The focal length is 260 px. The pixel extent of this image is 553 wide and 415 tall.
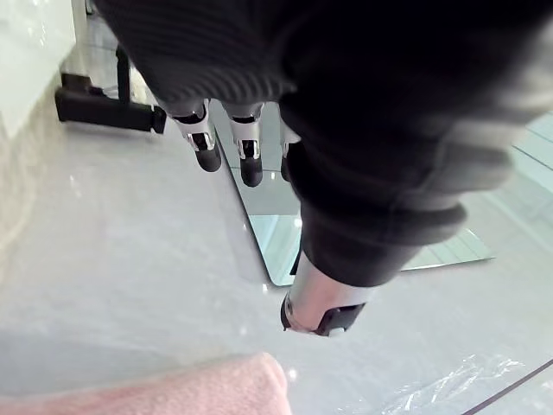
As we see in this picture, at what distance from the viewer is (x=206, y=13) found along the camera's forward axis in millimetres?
61

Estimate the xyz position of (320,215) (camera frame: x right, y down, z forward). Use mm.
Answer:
(11, 0, 77)

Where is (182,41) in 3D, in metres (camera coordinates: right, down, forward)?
(-0.026, -0.044, 0.067)

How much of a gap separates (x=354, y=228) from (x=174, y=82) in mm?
71

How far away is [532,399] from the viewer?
360 mm

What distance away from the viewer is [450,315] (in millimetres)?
429

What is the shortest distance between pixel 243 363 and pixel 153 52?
29.2cm

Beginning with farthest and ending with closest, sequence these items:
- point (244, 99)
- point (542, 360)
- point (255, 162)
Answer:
point (542, 360)
point (255, 162)
point (244, 99)

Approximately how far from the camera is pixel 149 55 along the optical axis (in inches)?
2.88

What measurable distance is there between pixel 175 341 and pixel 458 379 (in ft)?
1.208

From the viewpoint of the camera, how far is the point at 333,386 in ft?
0.960

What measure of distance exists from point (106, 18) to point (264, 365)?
30.4 cm

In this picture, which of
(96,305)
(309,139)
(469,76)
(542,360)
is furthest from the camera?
(542,360)

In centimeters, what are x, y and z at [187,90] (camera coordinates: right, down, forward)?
(-3.1, -4.0, 8.4)

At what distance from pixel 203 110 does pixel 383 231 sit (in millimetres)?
117

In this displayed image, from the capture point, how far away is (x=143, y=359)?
10.24 inches

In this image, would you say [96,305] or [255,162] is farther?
[96,305]

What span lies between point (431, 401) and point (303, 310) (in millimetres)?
311

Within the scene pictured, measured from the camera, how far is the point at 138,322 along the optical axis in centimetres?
28.3

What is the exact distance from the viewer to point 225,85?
7.8cm

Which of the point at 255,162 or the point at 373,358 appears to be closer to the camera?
the point at 255,162

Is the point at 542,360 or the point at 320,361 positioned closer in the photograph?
the point at 320,361

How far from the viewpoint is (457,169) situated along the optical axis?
62 millimetres
